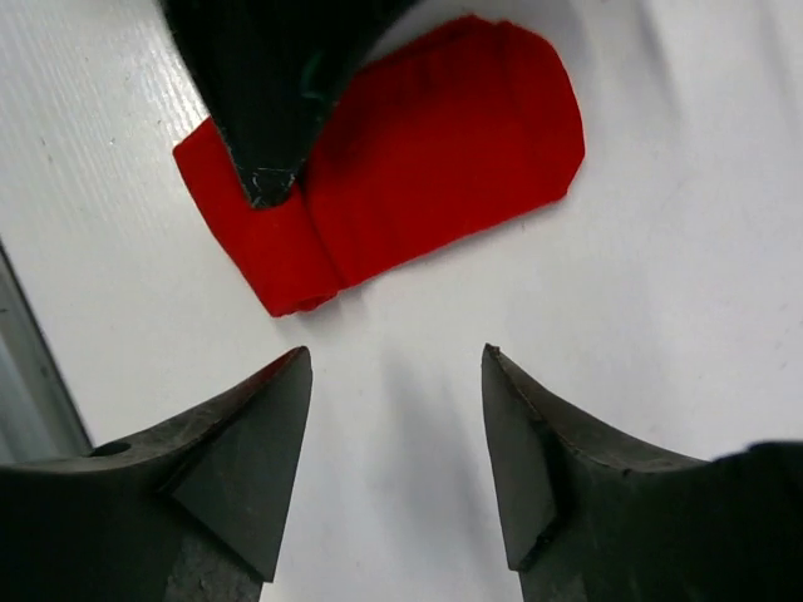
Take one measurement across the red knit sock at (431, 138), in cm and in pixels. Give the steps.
Physical span ≈ 16.3 cm
Edge pixels: (215, 234), (567, 78)
Span in pixels = √((567 - 215)² + (234 - 78)²) = 385 px
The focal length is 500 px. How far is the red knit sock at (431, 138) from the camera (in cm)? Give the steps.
Distance = focal length · physical span / span in pixels = 500 · 16.3 / 385 = 21.2 cm
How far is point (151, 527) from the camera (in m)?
0.061
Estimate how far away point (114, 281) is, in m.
0.217
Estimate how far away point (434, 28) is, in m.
0.211
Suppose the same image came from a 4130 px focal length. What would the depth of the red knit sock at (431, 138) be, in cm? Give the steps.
Distance = focal length · physical span / span in pixels = 4130 · 16.3 / 385 = 174.9 cm
